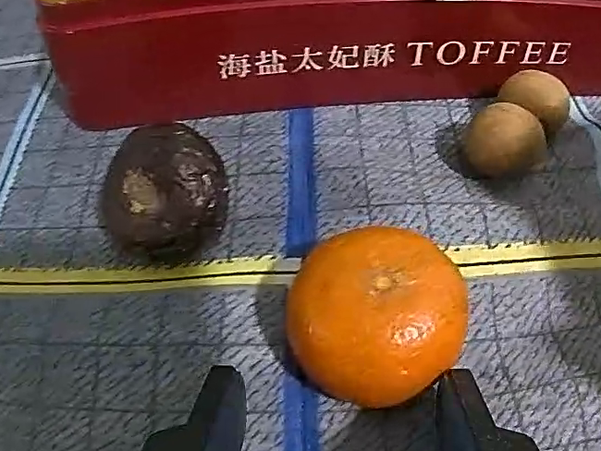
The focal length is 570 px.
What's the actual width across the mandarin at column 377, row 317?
About 4.1 cm
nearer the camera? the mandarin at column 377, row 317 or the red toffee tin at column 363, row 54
The mandarin
